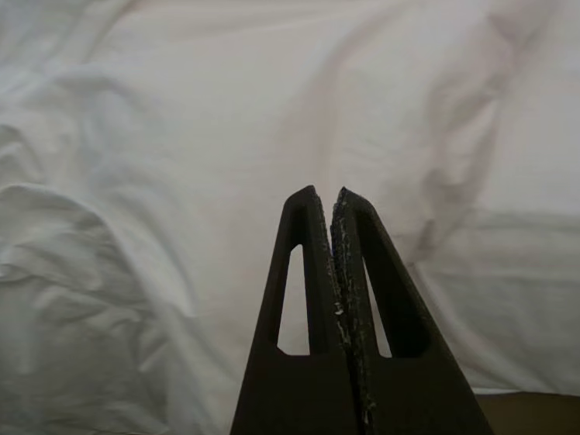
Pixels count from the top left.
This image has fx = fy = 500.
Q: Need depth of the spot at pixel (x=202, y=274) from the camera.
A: It's roughly 32.4 cm from the lens.
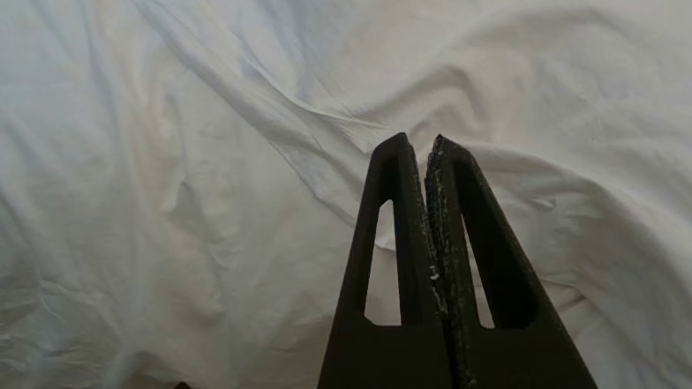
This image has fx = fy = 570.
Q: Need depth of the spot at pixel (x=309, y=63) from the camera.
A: It's roughly 38.7 cm from the lens.
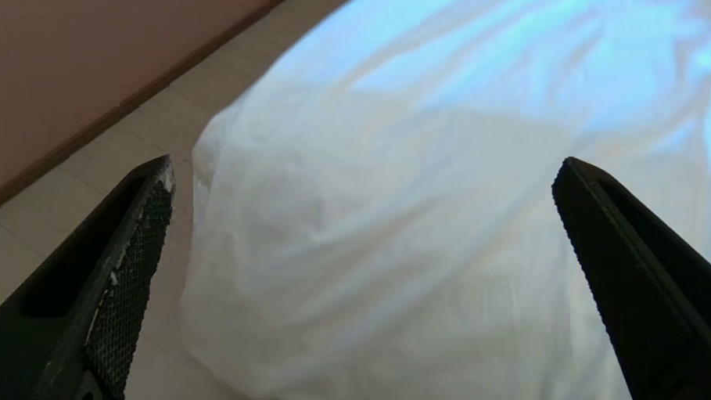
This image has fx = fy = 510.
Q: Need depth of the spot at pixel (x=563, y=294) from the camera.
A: It's roughly 54.1 cm from the lens.
